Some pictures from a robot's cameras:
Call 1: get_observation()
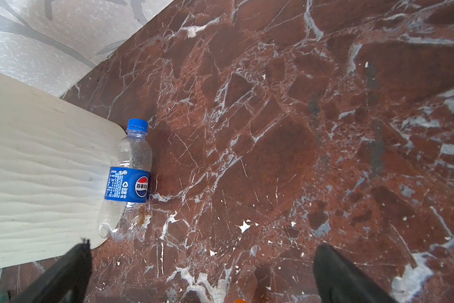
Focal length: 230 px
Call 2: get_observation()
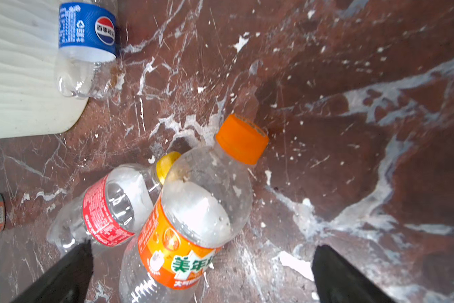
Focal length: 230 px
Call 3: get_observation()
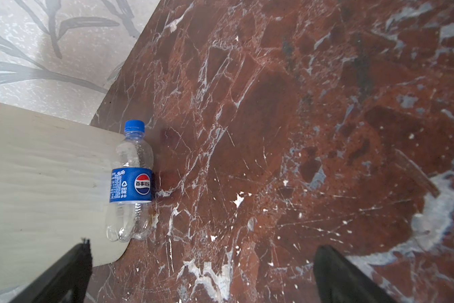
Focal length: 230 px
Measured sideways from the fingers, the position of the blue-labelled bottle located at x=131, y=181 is 0.088 m left.
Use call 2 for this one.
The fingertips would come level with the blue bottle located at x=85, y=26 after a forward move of 0.185 m.
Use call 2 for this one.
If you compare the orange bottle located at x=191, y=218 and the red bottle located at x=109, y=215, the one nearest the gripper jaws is the orange bottle.
